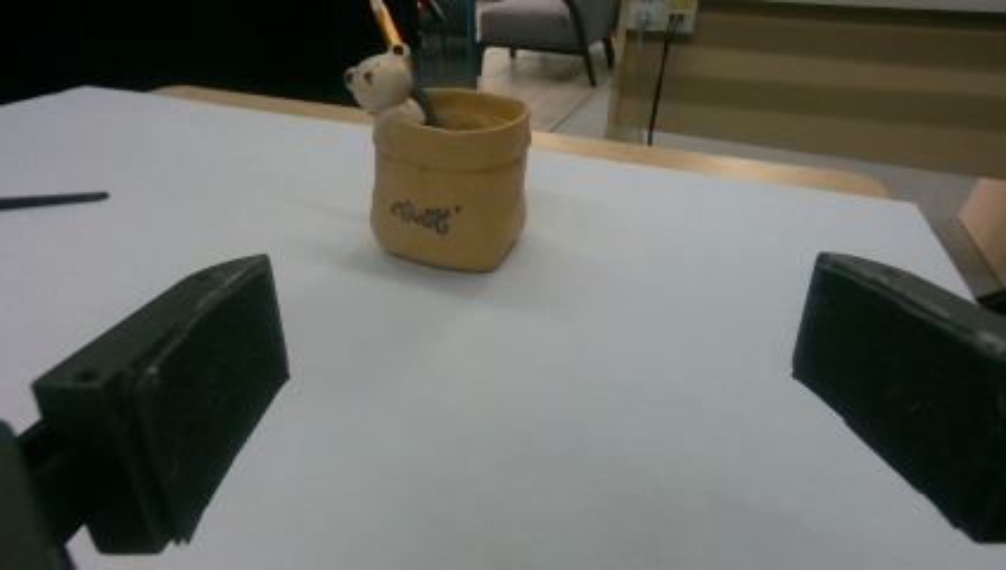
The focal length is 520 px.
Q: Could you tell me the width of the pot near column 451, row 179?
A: I'd put it at 2.9 inches.
